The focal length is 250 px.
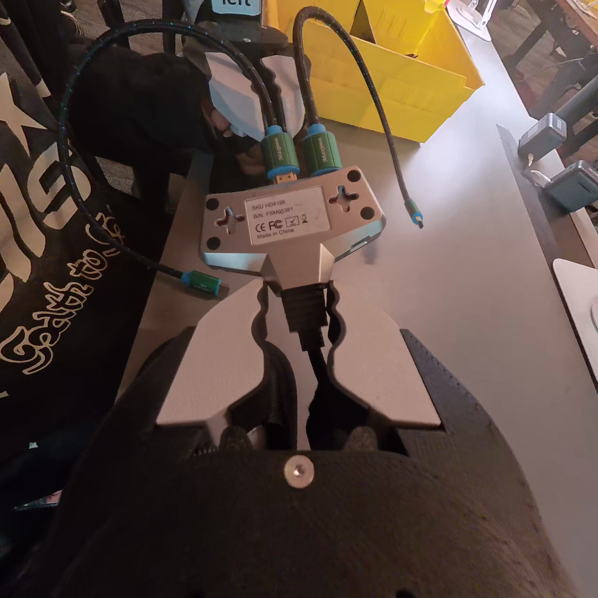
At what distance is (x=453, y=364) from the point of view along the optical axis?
0.952ft

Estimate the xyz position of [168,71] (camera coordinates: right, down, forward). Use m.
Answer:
(-0.131, -0.226, 0.250)

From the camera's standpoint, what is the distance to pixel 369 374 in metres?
0.075

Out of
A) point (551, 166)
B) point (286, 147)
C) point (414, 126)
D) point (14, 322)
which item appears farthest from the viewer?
point (551, 166)

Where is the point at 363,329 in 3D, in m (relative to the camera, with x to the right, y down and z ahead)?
(0.024, 0.011, 0.093)

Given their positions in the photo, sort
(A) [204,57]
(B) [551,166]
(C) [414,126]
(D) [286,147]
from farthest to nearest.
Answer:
1. (B) [551,166]
2. (C) [414,126]
3. (A) [204,57]
4. (D) [286,147]

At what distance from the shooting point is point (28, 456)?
0.217 m

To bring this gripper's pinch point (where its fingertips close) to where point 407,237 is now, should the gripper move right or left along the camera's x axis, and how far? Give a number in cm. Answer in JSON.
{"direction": "right", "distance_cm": 15.0}

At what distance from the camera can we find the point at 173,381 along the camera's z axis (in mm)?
72

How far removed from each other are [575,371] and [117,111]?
655 mm

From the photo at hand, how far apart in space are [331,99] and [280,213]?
1.106ft

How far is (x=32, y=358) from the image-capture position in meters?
0.207

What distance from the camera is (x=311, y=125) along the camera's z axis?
0.150 metres

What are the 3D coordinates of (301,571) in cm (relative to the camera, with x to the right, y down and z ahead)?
(0.0, 4.2, 3.8)

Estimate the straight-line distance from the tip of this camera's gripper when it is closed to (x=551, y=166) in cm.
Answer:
76.7

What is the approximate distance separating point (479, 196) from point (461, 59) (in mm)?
206

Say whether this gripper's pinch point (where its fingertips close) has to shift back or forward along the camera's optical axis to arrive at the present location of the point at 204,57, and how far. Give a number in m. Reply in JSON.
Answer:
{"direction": "forward", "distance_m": 0.027}

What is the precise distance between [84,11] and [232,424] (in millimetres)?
2309

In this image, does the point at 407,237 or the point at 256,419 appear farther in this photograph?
the point at 407,237

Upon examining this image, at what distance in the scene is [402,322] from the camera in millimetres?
292

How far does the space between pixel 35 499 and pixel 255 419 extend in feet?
1.043

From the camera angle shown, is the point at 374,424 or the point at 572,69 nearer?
the point at 374,424

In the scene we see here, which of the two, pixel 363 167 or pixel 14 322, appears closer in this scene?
pixel 14 322

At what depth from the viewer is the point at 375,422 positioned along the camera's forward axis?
0.211 ft

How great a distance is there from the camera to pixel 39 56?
244mm

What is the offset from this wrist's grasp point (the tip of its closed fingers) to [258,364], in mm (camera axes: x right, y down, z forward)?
(-12, 29, -67)

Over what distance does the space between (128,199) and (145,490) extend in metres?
0.344
